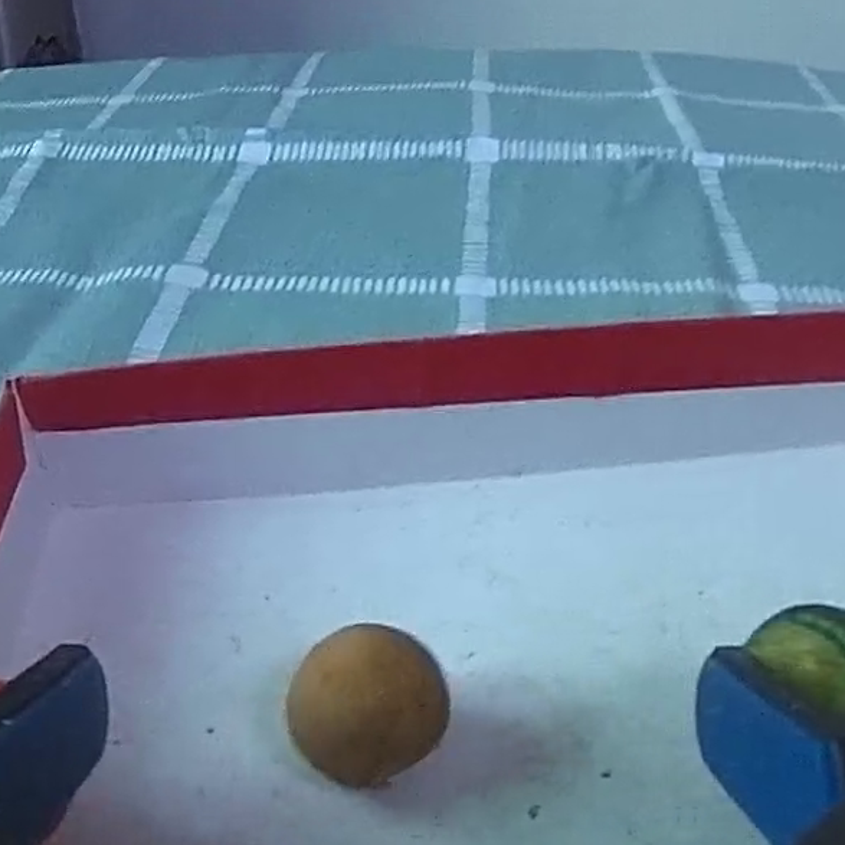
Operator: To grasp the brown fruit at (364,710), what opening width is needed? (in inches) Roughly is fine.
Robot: 1
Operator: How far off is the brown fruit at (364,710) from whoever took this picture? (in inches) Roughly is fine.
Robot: 7
